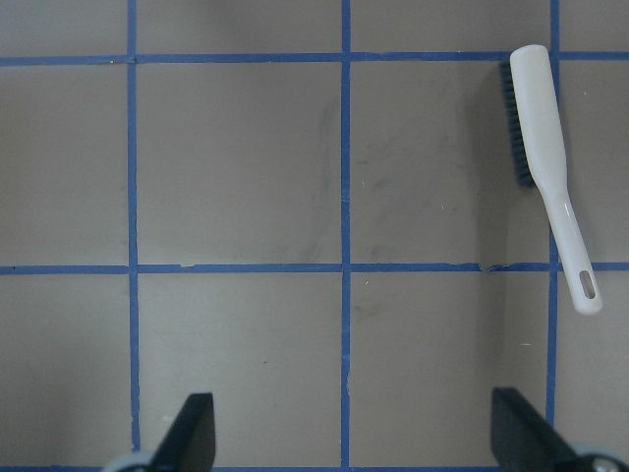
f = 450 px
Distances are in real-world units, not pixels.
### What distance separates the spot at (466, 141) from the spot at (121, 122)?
approx. 39.4 centimeters

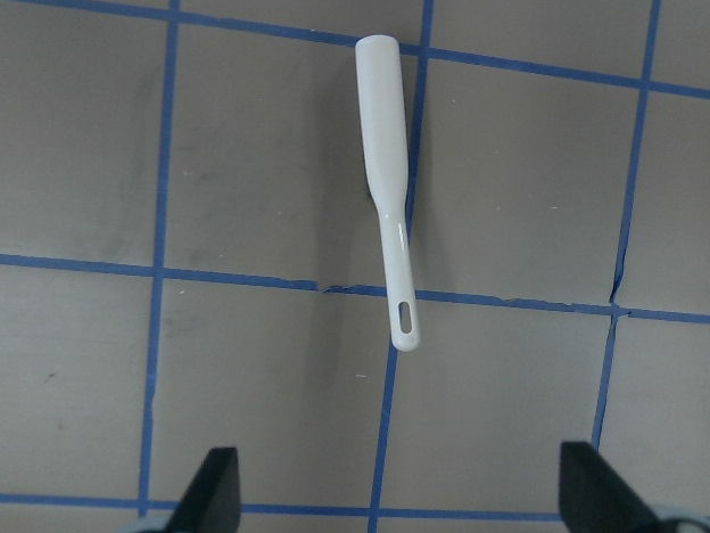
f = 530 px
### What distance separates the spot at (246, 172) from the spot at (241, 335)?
approx. 16.1 centimeters

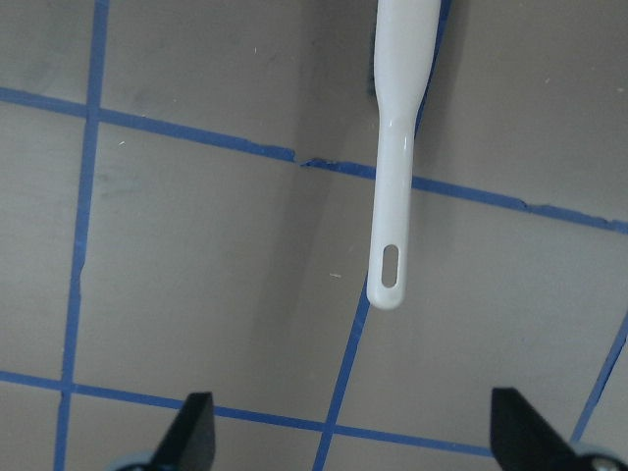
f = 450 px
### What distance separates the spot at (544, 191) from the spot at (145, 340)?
approx. 35.9 centimeters

